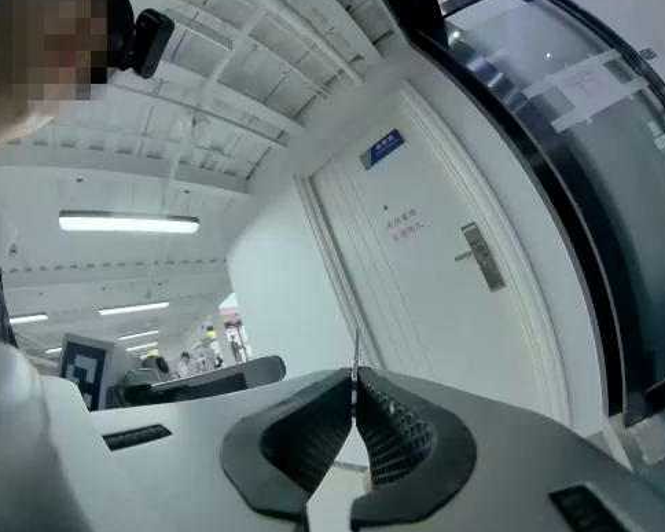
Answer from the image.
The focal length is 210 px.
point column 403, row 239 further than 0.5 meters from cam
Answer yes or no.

Yes

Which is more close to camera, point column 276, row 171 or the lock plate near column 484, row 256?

The lock plate near column 484, row 256, it seems.

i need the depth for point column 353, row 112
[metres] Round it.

Close to 1.3 meters.

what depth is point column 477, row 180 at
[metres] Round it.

Roughly 0.8 meters from the viewpoint.

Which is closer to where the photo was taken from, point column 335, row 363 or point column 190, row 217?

Point column 335, row 363 is nearer.

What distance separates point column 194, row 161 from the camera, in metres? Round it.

Somewhere near 1.7 meters.

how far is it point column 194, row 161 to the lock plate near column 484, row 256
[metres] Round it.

The distance is about 2.4 meters.

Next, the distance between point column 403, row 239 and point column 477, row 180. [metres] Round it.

Estimated: 0.5 meters.

